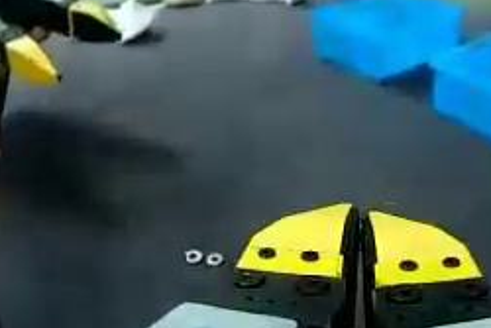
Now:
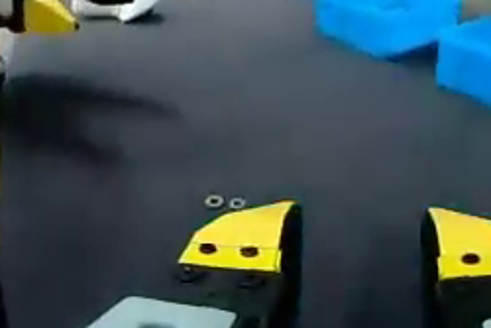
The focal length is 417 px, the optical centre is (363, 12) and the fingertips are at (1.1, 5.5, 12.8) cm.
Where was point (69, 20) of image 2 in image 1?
[51, 73]
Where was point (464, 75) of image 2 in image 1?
[460, 107]
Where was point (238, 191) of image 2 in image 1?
[230, 227]
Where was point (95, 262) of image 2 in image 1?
[89, 308]
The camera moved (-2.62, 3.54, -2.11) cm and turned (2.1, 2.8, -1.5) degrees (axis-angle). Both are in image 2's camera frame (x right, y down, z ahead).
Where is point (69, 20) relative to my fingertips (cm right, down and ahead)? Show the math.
In image 1: (51, 73)
Lens distortion: too large to triangulate
Depth by eye ≈ 22.5 cm
Right of the camera ≈ -19.4 cm
Down from the camera ≈ 0.5 cm
Offset = (right, down, depth) - fingertips = (-19.4, 0.5, 22.5) - (1.1, 5.5, 12.8) = (-20.5, -5.0, 9.7) cm
Would the fingertips close on that exact spot? no
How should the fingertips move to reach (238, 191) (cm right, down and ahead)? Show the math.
In image 1: (230, 227)
Lens distortion: too large to triangulate
Depth by eye ≈ 21.6 cm
Right of the camera ≈ -7.1 cm
Down from the camera ≈ 10.3 cm
Offset = (right, down, depth) - fingertips = (-7.1, 10.3, 21.6) - (1.1, 5.5, 12.8) = (-8.2, 4.8, 8.8) cm
Would the fingertips close on that exact spot? no
